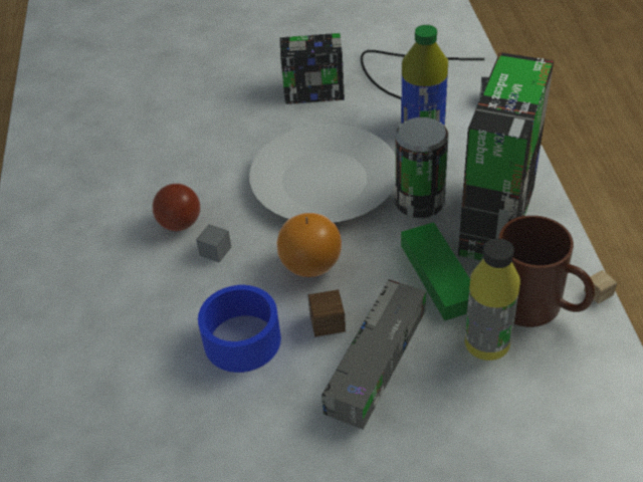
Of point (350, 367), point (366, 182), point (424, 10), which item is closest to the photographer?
point (350, 367)

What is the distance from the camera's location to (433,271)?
3.545 ft

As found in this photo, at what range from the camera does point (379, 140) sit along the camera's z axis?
49.94 inches

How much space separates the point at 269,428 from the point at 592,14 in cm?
206.2

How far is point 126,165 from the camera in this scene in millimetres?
1291

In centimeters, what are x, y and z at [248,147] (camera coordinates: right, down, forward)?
(-10.6, -13.6, 130.4)

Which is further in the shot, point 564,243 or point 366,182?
point 366,182

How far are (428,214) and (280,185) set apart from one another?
0.209 meters

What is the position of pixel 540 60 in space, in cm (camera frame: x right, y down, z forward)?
(25.9, -21.4, 106.5)

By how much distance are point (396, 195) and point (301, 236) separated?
0.172 m

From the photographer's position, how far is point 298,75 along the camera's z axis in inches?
52.44

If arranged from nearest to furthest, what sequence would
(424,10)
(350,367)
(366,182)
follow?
1. (350,367)
2. (366,182)
3. (424,10)

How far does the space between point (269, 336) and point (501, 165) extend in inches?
12.71

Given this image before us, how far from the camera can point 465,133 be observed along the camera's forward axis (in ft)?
4.262

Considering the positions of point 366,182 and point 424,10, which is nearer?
point 366,182

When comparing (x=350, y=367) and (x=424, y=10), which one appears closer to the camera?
(x=350, y=367)

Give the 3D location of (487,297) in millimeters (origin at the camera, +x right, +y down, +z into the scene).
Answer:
(174, 59, 942)

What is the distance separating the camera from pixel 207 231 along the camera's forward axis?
1.144m

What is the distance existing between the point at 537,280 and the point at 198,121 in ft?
1.974

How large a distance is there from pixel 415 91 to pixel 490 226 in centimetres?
25.2

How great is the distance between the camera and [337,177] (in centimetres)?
124.2

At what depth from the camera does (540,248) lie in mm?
1060

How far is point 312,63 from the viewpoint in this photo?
4.325ft
